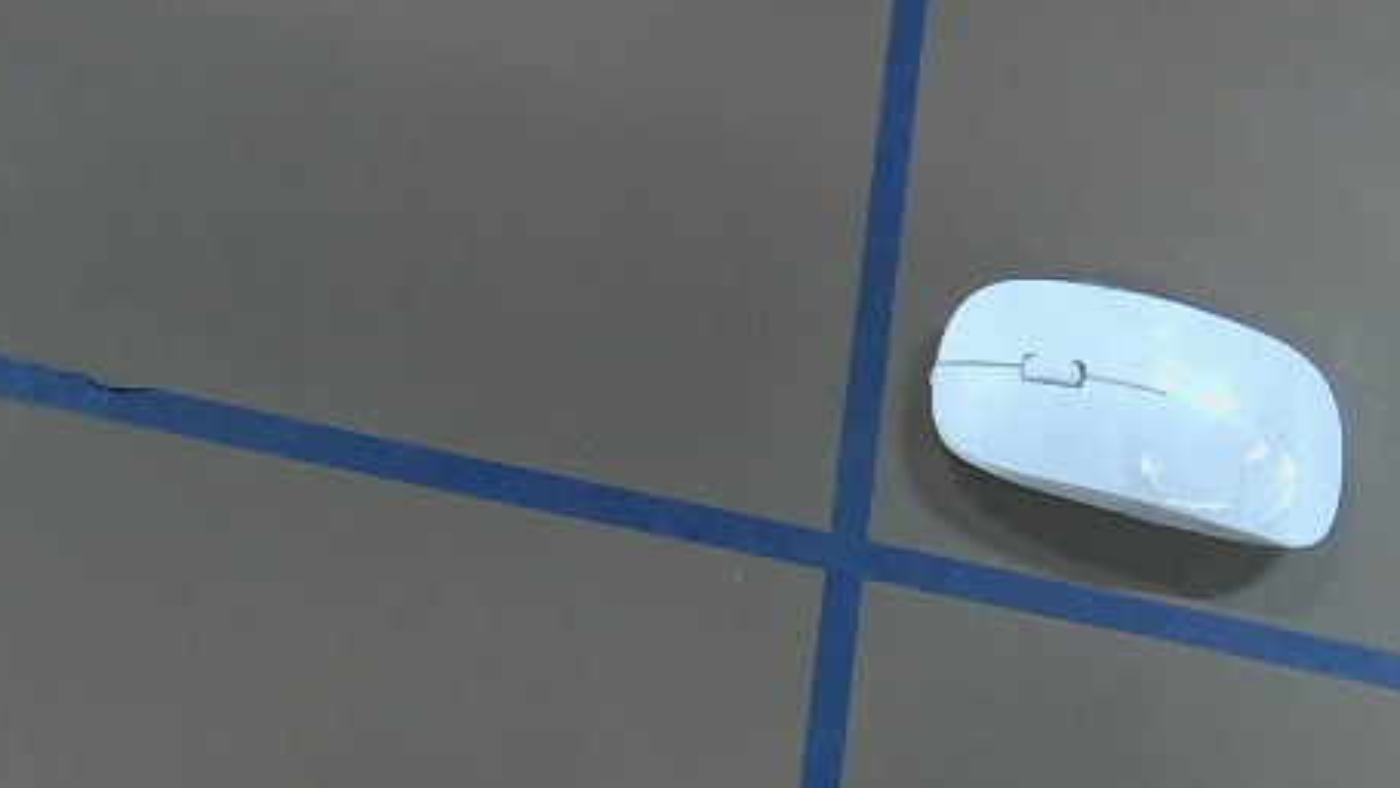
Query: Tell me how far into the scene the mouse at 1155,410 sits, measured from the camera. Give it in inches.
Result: Along the camera's viewing axis, the mouse at 1155,410 is 14.1 inches out.
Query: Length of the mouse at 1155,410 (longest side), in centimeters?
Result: In real life, the mouse at 1155,410 is about 11.0 centimeters long.
